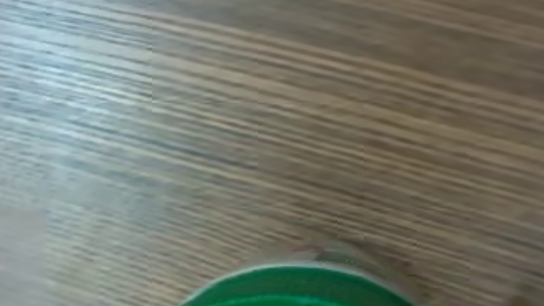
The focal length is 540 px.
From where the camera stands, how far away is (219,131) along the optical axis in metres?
0.161

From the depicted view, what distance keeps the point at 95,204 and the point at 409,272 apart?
97mm

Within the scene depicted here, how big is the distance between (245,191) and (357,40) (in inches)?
2.14

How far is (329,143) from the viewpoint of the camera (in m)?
0.156

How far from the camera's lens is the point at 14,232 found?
0.552 ft

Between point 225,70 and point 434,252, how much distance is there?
0.263ft

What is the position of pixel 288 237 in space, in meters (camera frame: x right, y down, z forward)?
(0.005, 0.025, 0.156)

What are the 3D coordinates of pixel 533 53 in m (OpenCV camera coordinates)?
(0.071, -0.027, 0.151)

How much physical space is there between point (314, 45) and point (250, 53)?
0.019 meters

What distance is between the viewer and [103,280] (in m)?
0.163

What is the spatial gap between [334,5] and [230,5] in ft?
0.102

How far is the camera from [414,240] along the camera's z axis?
0.494ft

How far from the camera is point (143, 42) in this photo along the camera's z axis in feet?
0.549

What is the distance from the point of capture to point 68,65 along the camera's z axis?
0.559 ft

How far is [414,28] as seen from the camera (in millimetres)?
156

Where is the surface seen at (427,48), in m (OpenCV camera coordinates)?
(0.044, -0.029, 0.155)

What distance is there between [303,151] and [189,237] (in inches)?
1.68

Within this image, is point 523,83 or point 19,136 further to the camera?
point 19,136

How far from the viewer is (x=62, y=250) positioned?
165 millimetres
